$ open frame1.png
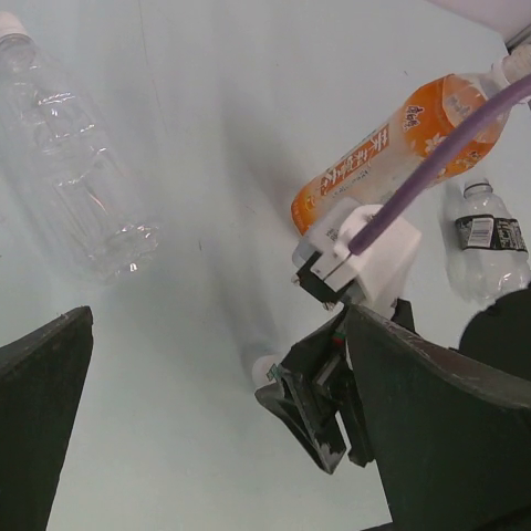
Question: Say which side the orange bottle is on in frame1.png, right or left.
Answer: right

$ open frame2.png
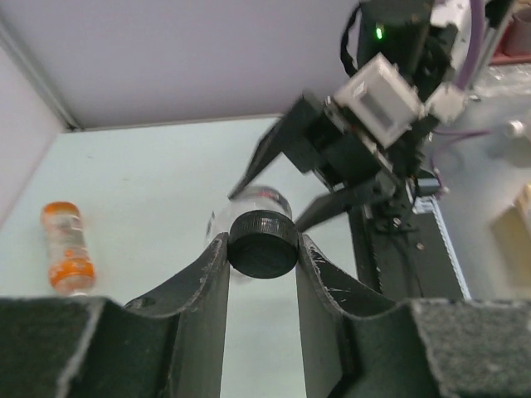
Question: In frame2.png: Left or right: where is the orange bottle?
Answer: left

